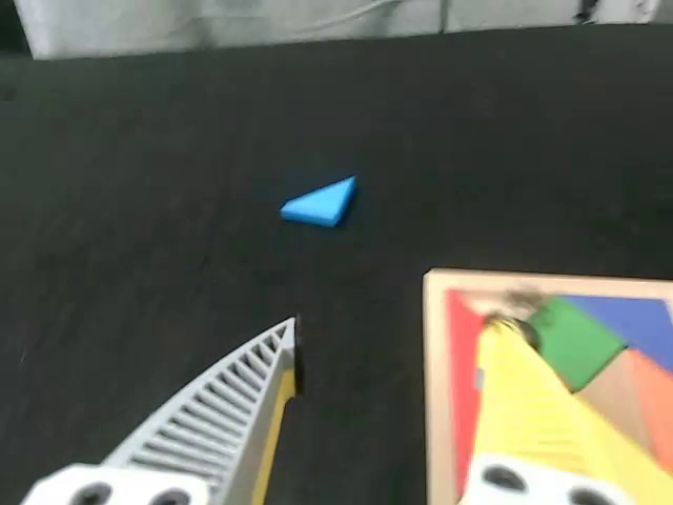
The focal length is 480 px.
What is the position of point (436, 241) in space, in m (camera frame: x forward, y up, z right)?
(0.261, 0.003, 0.061)

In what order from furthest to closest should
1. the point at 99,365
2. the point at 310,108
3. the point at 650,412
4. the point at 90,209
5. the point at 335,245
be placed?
the point at 310,108
the point at 90,209
the point at 335,245
the point at 99,365
the point at 650,412

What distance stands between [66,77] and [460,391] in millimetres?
407

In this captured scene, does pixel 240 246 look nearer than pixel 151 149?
Yes

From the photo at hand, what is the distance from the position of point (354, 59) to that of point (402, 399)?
272mm

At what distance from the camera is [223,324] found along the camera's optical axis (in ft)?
0.785

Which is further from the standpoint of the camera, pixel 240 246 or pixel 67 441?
pixel 240 246

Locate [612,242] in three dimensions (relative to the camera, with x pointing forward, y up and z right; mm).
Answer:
(243, 2, 145)

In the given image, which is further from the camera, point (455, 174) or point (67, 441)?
point (455, 174)

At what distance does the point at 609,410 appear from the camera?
0.630ft

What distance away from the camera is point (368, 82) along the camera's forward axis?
357 millimetres

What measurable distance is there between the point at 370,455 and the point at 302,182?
0.169m

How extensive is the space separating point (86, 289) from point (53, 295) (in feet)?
0.062

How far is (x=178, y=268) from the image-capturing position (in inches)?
10.47

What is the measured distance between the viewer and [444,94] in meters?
0.338

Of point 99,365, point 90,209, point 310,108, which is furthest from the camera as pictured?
point 310,108

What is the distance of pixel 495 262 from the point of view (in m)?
0.247

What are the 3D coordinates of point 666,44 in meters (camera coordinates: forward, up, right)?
(0.335, 0.142, 0.241)

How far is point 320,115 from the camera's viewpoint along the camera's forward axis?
34.3cm

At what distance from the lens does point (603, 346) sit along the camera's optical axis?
8.15 inches

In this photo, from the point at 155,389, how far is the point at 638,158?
0.941 feet

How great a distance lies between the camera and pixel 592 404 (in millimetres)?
194

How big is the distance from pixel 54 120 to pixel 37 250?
0.141m
